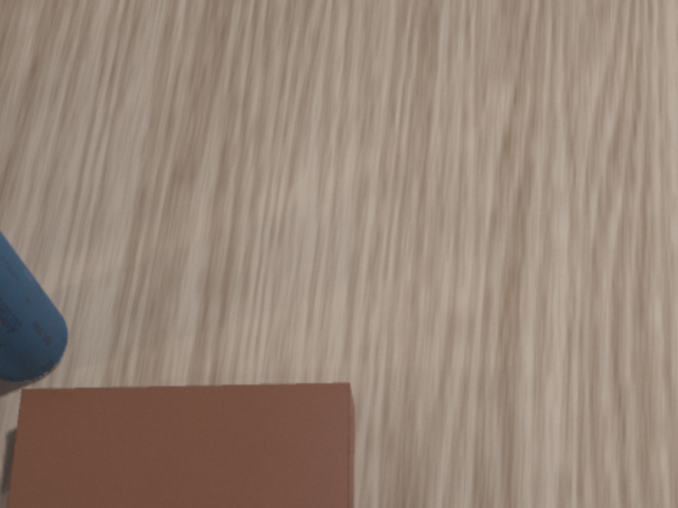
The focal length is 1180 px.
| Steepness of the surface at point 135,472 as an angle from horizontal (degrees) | 0° |
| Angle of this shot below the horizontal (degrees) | 63° |
